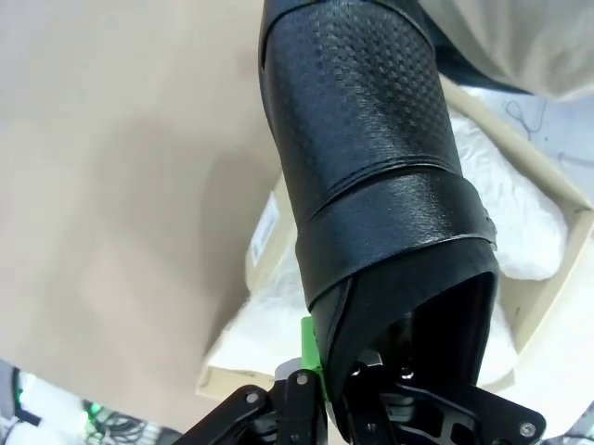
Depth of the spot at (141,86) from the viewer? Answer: 11.7 inches.
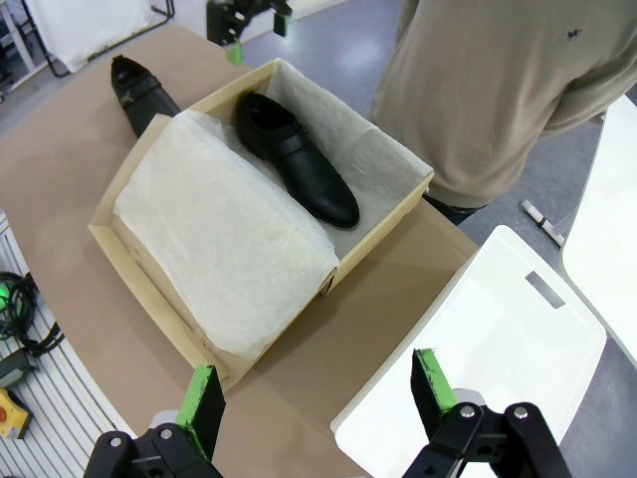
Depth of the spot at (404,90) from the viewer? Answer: 23.5 inches.
